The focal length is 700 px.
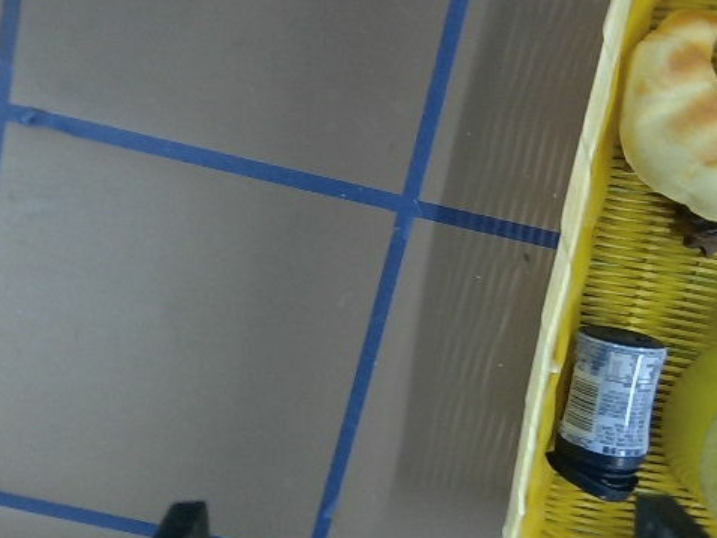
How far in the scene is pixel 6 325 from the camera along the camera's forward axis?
1.366ft

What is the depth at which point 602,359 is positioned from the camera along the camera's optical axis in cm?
37.0

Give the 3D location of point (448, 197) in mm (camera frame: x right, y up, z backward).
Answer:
(52, 41, -399)

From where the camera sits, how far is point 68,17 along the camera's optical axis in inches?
14.91

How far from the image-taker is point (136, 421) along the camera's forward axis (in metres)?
0.43

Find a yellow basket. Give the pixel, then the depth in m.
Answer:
(562, 350), 0.370 m

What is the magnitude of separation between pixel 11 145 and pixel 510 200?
28.4cm

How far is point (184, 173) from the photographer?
39.7 centimetres

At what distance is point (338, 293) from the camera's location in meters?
0.41

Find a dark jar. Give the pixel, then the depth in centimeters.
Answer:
(608,405), 37.0 centimeters

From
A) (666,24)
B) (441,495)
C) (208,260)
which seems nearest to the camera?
(666,24)

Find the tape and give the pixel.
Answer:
(705, 426)

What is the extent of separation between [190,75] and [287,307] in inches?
5.59

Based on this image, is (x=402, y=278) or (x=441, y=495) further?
(x=441, y=495)

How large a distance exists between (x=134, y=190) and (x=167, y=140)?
3.5 centimetres

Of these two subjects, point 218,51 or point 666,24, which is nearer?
point 666,24

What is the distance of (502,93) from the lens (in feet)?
1.27

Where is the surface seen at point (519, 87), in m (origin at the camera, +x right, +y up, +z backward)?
(0.089, 0.101, -0.386)

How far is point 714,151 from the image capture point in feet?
1.07

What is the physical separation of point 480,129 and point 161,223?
0.19m
